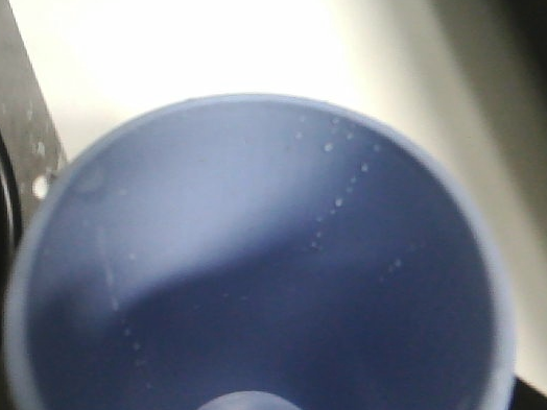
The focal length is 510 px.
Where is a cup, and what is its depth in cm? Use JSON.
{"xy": [260, 286], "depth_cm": 15.1}
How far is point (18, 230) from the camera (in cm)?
14.4
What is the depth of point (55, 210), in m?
0.10
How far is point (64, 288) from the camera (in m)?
0.10
